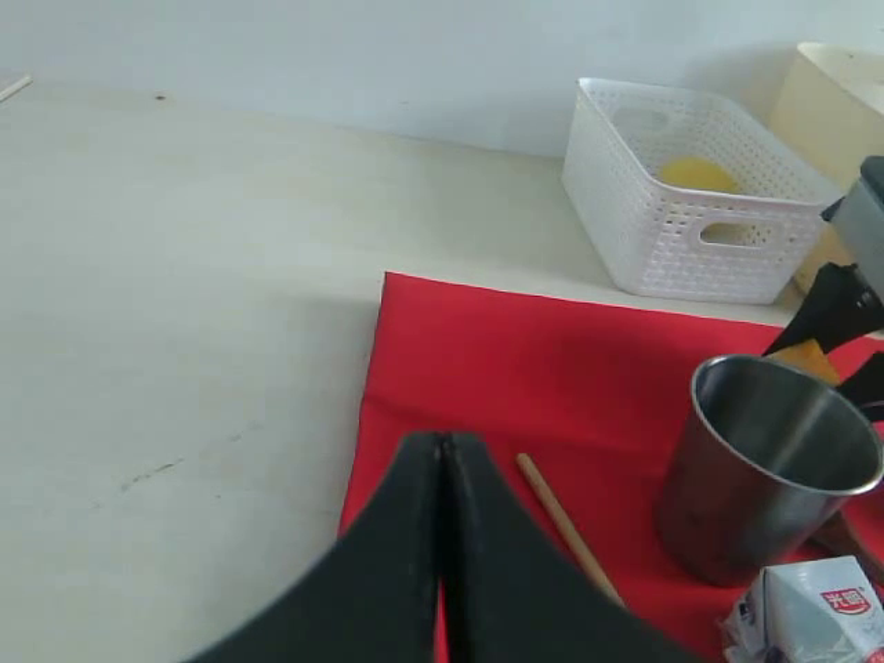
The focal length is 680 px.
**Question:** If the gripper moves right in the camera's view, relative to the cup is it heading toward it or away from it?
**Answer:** toward it

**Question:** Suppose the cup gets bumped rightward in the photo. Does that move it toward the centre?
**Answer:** no

